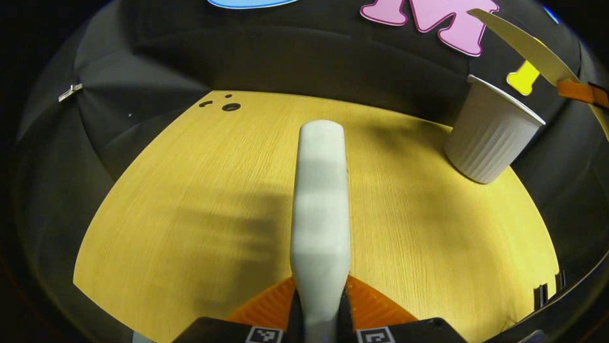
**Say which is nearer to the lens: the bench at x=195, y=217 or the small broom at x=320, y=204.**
the small broom

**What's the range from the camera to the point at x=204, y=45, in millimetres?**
~474 mm

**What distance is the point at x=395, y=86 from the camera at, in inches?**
~20.9 in

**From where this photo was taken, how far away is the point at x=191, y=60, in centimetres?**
~51.5 cm

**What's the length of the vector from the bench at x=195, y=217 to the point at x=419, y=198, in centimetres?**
~39.3 cm

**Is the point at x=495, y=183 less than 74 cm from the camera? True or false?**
true

